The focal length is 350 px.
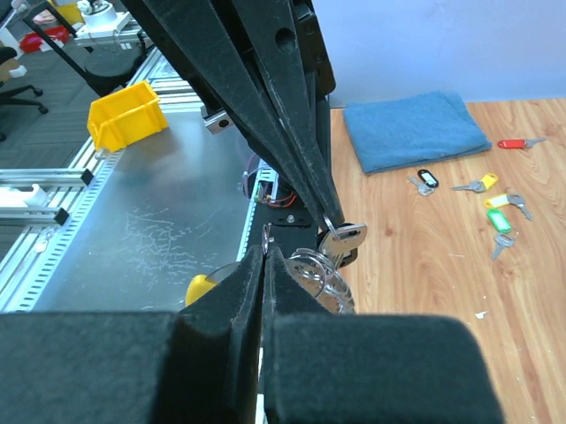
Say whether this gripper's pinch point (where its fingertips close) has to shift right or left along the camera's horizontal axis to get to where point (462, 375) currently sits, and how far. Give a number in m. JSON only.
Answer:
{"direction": "right", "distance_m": 0.022}

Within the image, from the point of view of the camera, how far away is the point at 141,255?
1.983ft

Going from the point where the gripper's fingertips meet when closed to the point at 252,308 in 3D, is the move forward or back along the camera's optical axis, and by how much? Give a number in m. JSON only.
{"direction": "back", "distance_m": 0.067}

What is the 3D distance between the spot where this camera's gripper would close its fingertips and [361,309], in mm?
381

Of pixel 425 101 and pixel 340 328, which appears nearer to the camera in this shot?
pixel 340 328

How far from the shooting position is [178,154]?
0.771m

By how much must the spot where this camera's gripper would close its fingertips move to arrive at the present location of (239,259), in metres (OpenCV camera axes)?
(-0.062, 0.062, 0.421)

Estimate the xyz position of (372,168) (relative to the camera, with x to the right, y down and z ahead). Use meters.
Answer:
(0.173, -0.078, 0.643)

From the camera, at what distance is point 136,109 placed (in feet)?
2.511

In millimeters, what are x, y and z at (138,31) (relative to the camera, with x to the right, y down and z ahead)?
(-496, -625, 1191)

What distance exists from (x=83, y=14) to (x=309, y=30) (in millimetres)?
1382

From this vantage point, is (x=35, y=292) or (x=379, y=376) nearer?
(x=379, y=376)

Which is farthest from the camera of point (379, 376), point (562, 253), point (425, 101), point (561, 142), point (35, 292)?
point (425, 101)

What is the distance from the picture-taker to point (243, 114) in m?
0.144

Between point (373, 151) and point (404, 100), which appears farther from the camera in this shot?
point (404, 100)

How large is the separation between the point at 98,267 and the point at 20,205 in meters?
0.274

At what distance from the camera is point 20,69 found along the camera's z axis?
3.106 metres

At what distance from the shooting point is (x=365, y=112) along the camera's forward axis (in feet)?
2.428

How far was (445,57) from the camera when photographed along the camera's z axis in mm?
727

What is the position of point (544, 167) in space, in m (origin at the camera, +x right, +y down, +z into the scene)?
(0.465, -0.075, 0.599)

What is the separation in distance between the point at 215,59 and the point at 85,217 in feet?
2.183

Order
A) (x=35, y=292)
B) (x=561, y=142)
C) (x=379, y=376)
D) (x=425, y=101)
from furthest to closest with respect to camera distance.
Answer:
(x=425, y=101), (x=561, y=142), (x=35, y=292), (x=379, y=376)

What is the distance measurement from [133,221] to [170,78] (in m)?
0.529

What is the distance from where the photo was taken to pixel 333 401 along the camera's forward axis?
0.029 metres

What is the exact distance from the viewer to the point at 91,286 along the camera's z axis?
22.75 inches

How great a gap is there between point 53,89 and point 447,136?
128.98 inches

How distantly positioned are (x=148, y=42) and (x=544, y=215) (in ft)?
4.089
